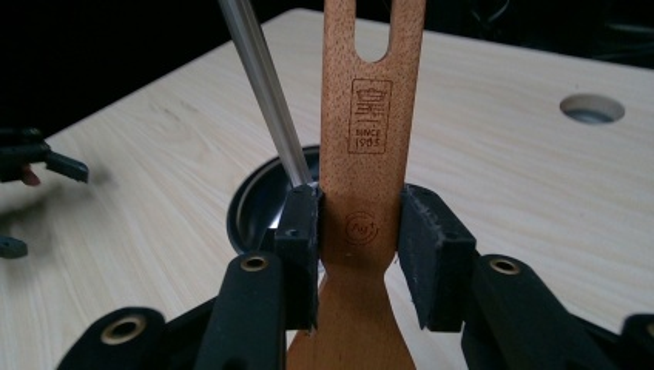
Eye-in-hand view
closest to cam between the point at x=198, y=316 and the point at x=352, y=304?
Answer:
point at x=198, y=316
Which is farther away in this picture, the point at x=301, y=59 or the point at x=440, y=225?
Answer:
point at x=301, y=59
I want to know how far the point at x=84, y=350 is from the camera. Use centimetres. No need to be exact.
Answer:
5
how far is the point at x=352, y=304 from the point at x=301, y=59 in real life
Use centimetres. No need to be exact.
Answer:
45
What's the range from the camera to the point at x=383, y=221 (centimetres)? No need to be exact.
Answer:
10
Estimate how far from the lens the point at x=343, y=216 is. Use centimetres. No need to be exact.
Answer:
10
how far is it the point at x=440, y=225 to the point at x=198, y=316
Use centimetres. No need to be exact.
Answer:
5
